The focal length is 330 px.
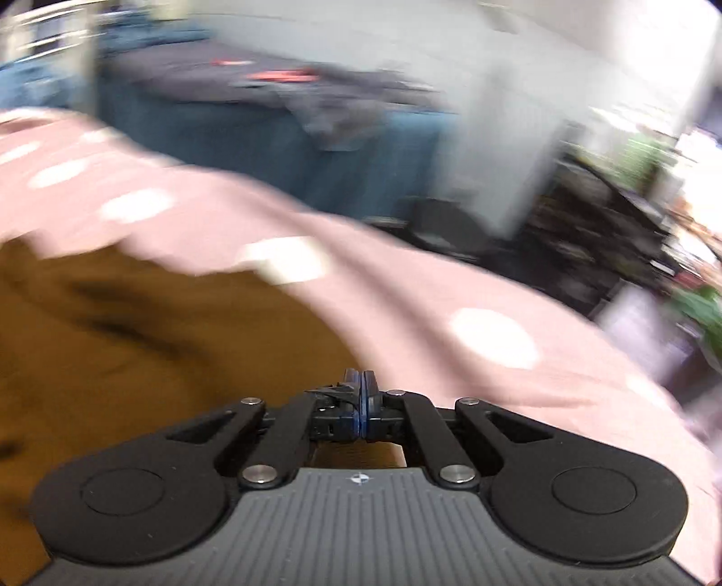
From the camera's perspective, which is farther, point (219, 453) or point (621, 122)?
point (621, 122)

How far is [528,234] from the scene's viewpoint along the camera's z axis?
29.37 inches

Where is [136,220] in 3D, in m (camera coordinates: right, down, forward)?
(-0.213, -0.070, 0.264)

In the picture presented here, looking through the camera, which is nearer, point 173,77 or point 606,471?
point 606,471

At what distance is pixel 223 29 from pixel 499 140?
1.572m

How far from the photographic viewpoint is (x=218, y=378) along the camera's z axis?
179 millimetres

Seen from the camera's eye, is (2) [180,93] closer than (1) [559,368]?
No

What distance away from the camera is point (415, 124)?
0.709 meters

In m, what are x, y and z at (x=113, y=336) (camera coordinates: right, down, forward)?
(-0.164, 0.029, 0.178)

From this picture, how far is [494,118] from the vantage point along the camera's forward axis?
100.1cm

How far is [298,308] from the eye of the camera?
232 millimetres

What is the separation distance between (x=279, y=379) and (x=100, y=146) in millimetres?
464

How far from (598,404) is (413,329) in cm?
14.4

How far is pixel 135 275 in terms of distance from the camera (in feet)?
0.712

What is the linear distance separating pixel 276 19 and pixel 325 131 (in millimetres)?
1163

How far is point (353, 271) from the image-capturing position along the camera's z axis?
270mm

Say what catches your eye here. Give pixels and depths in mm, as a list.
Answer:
- garment (135,352): 175 mm

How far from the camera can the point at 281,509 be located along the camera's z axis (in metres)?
0.048
